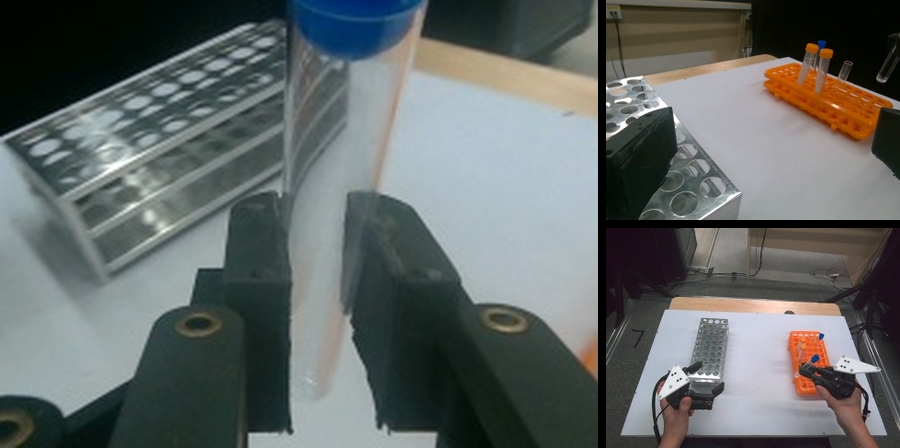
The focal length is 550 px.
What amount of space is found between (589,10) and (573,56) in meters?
0.157

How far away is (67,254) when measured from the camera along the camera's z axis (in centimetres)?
37.9

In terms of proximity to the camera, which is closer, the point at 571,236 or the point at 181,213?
the point at 571,236

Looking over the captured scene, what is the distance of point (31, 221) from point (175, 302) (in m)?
0.161

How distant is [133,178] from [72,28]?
2.313ft

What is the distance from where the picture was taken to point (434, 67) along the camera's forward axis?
57.4 cm

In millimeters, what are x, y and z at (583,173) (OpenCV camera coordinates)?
(192, -34, 380)

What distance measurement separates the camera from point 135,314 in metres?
0.328

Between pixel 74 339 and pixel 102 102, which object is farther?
pixel 102 102

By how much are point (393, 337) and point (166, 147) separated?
28.9cm

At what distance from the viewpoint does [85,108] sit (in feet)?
1.272

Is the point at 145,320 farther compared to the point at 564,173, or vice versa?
the point at 564,173

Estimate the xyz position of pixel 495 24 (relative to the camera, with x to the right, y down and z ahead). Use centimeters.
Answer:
(53.3, -54.4, 153.8)

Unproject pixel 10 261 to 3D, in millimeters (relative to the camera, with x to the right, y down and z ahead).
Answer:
(-204, 27, 381)

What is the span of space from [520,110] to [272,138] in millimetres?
205

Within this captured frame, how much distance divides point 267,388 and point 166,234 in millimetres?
304

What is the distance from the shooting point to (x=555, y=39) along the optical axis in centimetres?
185.7

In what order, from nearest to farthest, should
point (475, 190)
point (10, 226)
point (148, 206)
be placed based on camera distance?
point (148, 206) < point (475, 190) < point (10, 226)

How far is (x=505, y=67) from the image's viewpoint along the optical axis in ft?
1.819

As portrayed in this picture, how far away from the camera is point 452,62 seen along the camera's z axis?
1.901 feet

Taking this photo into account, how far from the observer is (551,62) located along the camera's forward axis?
1.939m

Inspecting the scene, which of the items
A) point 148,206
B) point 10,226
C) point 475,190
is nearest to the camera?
point 148,206

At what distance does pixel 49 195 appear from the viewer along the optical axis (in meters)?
0.326
